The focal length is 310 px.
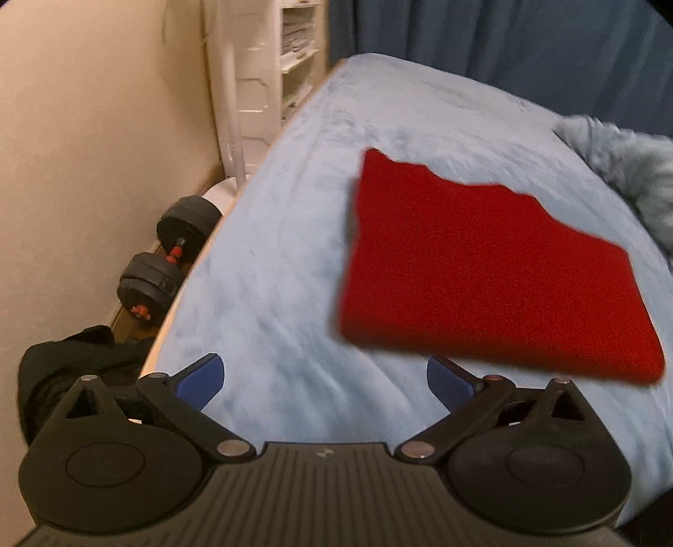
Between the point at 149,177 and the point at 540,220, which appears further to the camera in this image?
the point at 149,177

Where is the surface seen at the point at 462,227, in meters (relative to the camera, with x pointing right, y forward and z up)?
(0.165, 0.356, 0.070)

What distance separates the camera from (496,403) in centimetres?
7.6

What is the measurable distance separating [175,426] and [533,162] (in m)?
0.814

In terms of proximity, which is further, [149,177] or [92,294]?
[149,177]

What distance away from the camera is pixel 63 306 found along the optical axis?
20.22 inches

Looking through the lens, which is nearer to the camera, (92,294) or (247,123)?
(92,294)

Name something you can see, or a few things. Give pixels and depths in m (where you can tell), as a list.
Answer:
- pale blue bed cover (286, 269): 0.330 m
- dark bag (75, 370)
- red knit garment (483, 269): 0.317 m
- dark blue curtain (504, 38)

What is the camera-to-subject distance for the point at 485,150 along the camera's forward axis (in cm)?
58.1

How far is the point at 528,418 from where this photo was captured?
0.216 feet

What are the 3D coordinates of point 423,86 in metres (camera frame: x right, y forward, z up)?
(0.312, 0.839, 0.641)

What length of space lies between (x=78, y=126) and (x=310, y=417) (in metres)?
0.693

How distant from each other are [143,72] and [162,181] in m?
0.343

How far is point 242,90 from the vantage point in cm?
86.2

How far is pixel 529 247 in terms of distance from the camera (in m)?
0.353

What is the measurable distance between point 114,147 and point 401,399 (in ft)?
2.541

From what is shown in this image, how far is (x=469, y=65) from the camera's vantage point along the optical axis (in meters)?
0.996

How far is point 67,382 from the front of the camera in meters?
0.296
